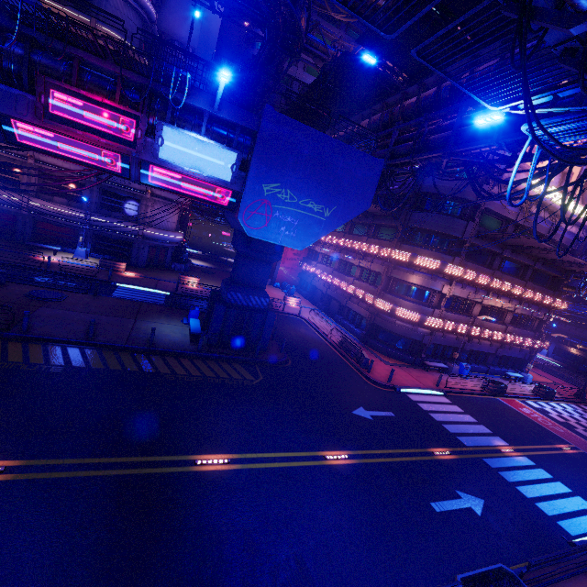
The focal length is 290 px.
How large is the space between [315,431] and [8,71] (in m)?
19.1

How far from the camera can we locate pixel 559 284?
30938 mm

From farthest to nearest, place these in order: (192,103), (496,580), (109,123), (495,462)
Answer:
(495,462) → (192,103) → (109,123) → (496,580)

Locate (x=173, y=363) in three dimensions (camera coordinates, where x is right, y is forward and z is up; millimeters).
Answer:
(-6401, 15695, -3752)

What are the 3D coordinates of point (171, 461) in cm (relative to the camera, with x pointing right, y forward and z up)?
(-406, 973, -558)

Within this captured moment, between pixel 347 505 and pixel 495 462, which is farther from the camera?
pixel 495 462

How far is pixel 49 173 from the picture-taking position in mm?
28312

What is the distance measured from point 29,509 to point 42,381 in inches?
232

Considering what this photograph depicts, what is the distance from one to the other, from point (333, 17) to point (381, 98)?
38411mm

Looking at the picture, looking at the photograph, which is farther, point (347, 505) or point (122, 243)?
point (122, 243)

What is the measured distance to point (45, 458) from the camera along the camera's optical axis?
28.3 feet

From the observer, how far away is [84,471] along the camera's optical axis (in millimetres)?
8570

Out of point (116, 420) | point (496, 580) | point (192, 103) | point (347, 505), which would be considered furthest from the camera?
point (192, 103)

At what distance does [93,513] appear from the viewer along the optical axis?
24.8 feet

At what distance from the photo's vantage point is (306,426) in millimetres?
13625

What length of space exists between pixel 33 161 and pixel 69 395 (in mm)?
26988

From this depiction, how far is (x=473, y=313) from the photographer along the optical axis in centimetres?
2811

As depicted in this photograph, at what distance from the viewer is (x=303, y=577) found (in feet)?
24.6

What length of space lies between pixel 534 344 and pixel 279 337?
27067 millimetres

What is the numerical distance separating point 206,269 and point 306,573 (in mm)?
39331

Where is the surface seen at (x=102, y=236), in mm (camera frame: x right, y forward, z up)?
(-20361, 31250, 6104)

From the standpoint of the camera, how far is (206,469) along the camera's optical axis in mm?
9844
